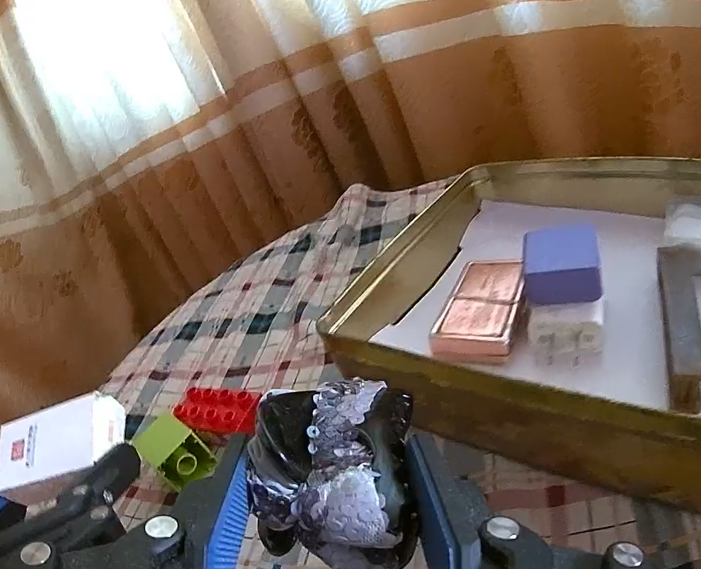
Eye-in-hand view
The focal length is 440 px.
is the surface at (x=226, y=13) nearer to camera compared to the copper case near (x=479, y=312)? no
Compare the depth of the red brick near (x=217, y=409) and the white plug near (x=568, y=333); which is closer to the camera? the white plug
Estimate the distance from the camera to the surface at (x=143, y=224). 43.5 in
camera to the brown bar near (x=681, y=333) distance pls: 5.5 in
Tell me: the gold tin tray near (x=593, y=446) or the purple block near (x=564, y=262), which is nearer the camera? the gold tin tray
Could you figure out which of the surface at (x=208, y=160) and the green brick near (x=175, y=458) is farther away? the surface at (x=208, y=160)
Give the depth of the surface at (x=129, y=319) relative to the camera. 45.5 in
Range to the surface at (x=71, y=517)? 4.4 in
